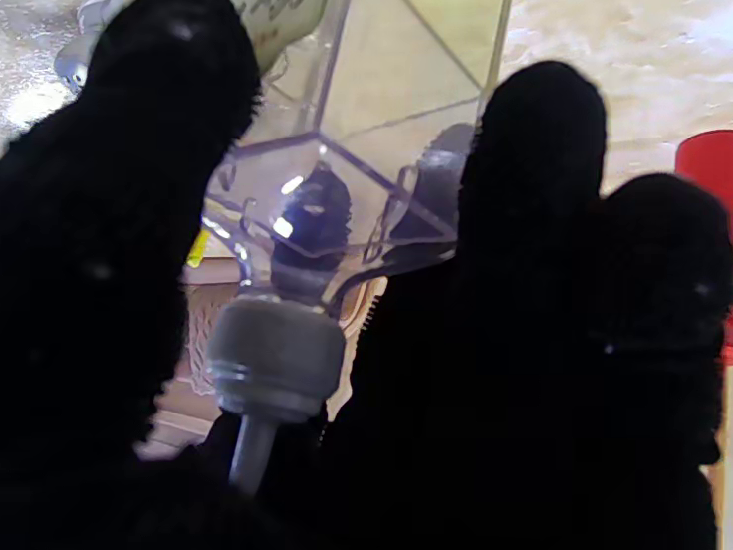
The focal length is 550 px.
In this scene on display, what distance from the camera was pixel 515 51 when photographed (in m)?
0.302

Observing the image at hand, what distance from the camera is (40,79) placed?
43.8 centimetres

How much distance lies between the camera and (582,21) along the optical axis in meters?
0.272

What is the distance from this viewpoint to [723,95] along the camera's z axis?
299 mm

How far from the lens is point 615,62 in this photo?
0.293m

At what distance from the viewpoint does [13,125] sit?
535mm

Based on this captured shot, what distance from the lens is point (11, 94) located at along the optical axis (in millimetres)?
476

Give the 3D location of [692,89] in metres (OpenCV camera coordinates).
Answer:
(0.177, -0.101, 0.300)

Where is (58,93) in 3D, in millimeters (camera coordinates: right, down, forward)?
(-266, -157, 453)

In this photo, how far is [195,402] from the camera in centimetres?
68.2

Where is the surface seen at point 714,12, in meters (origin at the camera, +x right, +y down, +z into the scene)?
(0.159, -0.121, 0.253)

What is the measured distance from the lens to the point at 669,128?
333 millimetres
